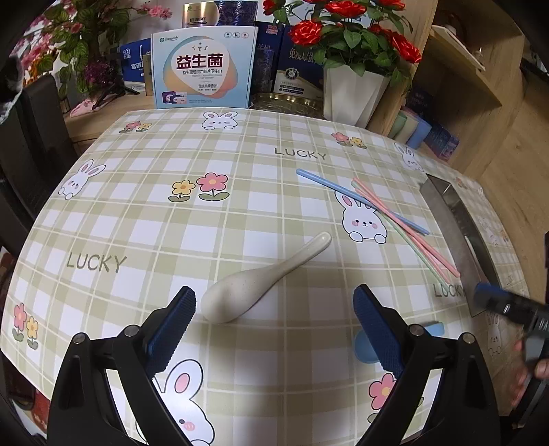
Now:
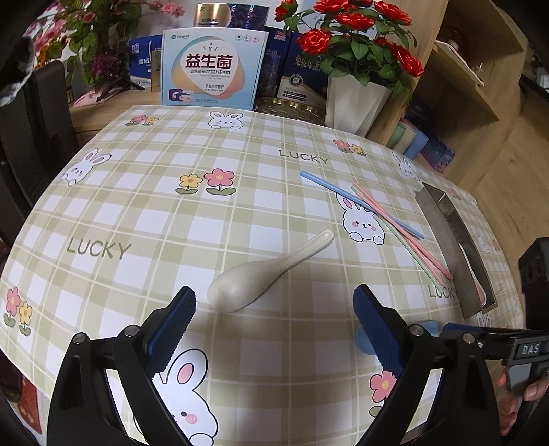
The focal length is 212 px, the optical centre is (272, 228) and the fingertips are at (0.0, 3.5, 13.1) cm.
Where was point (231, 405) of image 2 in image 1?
[227, 413]
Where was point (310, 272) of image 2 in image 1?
[307, 278]
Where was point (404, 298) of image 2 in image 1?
[407, 300]
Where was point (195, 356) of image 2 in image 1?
[190, 367]
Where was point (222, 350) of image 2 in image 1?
[217, 361]
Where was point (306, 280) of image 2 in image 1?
[302, 286]
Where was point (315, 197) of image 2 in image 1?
[312, 196]
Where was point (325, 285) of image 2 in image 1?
[323, 291]
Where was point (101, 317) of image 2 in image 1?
[101, 329]
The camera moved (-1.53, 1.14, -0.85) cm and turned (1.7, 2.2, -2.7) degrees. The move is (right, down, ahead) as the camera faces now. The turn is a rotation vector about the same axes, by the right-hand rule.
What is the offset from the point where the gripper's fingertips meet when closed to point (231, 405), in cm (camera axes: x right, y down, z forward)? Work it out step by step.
Match in image 1: (227, 413)
Lens distortion: too large to triangulate
Estimated depth ≈ 12.0 cm
Right of the camera ≈ -3.3 cm
Down from the camera ≈ 13.8 cm
Offset = (right, down, depth) - fingertips = (-3.3, 13.8, 12.0) - (0.0, 3.5, 13.1) = (-3.3, 10.3, -1.1) cm
Is that point where the fingertips would close? no
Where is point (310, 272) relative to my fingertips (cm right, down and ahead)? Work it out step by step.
Match in image 1: (307, 278)
Lens distortion: small
With the camera's turn undone = (307, 278) rotated by (-1.7, -2.2, 2.7) degrees = (296, 286)
Parallax in x = 296 - 310 = -14 px
Pixels from centre = 296 - 272 = 24 px
Depth = (focal length × move right - pixels from centre × move ahead) / parallax = (212 × (-1.53) - 24 × (-0.85)) / (-14) = (-324.36 - (-20.4)) / (-14) = -303.96 / (-14) = 21.7 cm
Right of the camera ≈ 4.0 cm
Down from the camera ≈ 4.7 cm
Offset = (right, down, depth) - fingertips = (4.0, 4.7, 21.7) - (0.0, 3.5, 13.1) = (4.0, 1.2, 8.6) cm
Is that point where the fingertips would close? no
